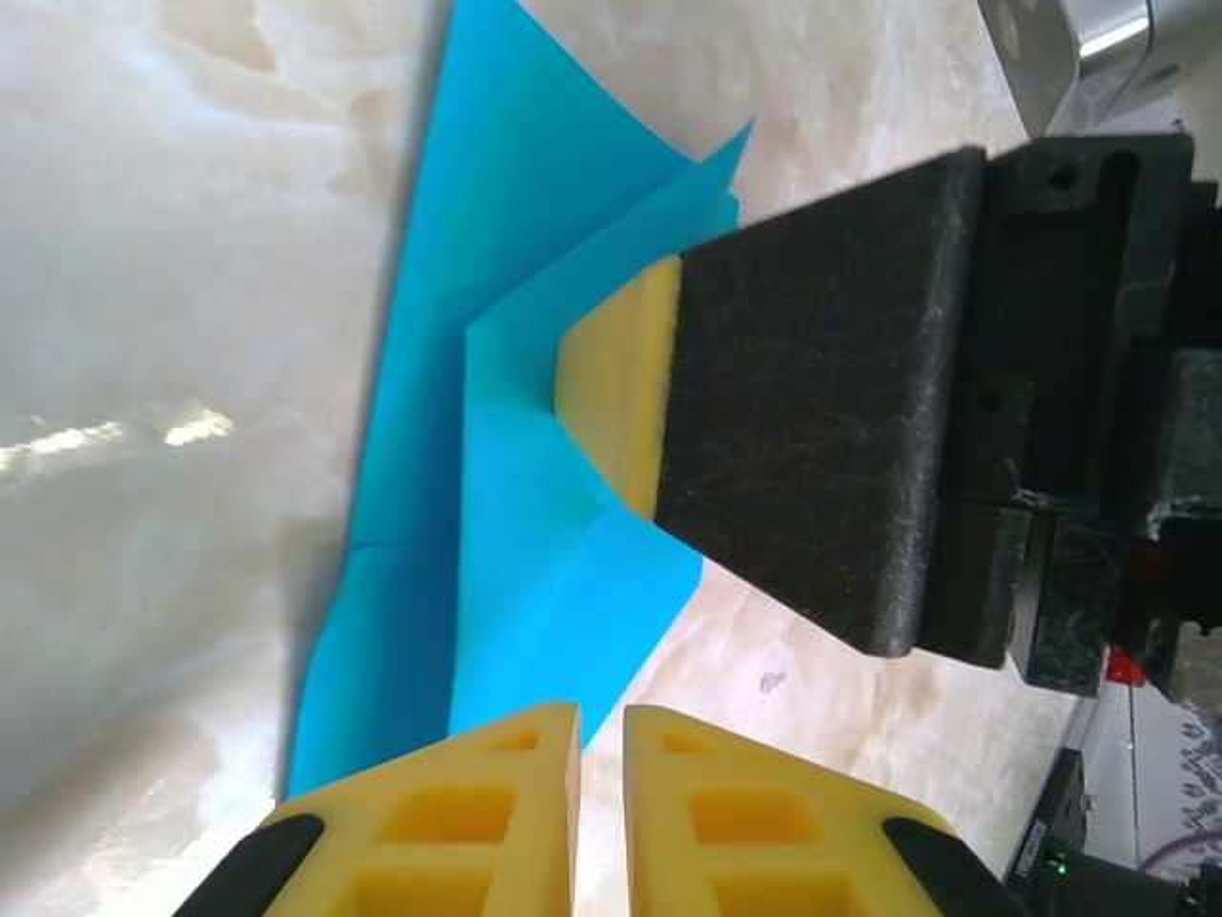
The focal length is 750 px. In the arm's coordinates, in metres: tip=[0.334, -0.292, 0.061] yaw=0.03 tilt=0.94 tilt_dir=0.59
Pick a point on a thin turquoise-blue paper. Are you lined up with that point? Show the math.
Thin turquoise-blue paper: pixel (503, 587)
Going straight down, the gripper lands at: (399, 671)
Gap right in the picture ≈ 0.022 m
Gap up in the picture ≈ 0.011 m
Picture right, in the arm's axes = (cos(yaw), sin(yaw)) = (cos(0.03), sin(0.03)) = (1.000, 0.030)
Picture up, in the arm's axes = (-sin(yaw), cos(yaw)) = (-0.030, 1.000)
Move = gap right × picture right + gap up × picture up = 0.022 × (1.000, 0.030) + 0.011 × (-0.030, 1.000) = (0.022, 0.012) m
Target = tip + move = (0.334, -0.292) + (0.022, 0.012) = (0.356, -0.280) m
Distance to move = √(0.022² + 0.012²) = 0.025 m
Lined up (within 0.02 m)? 0.025 ≥ 0.02, so no
